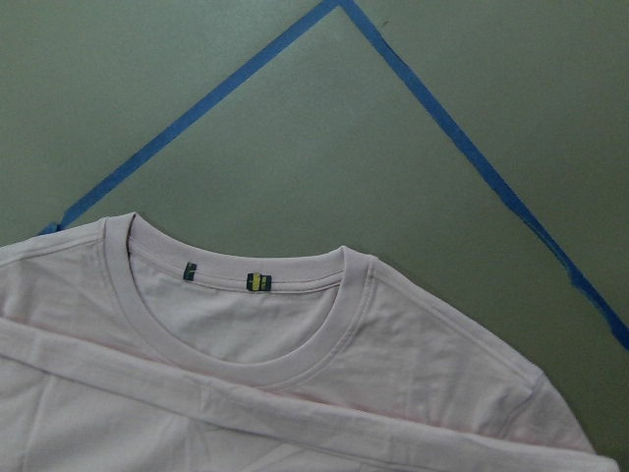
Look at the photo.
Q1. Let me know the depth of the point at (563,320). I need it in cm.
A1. approximately 30.1 cm

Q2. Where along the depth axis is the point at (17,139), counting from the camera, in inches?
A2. approximately 13.3 in

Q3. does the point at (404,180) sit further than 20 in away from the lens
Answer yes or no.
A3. no

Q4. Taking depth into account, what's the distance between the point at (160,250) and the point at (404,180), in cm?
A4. approximately 18.0 cm

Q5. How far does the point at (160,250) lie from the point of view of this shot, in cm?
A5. approximately 32.6 cm

